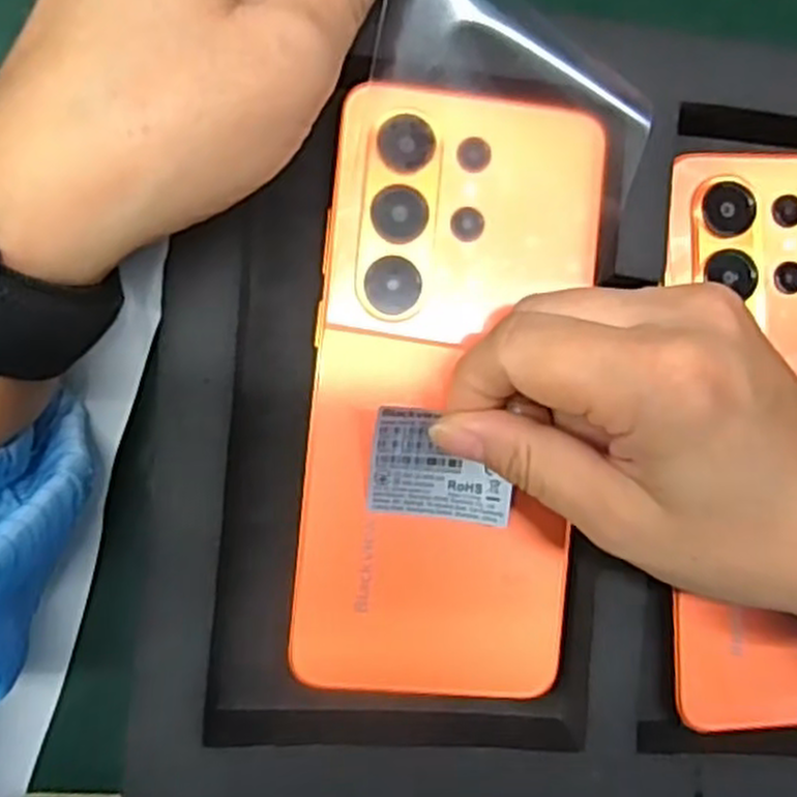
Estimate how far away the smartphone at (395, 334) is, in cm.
23.5
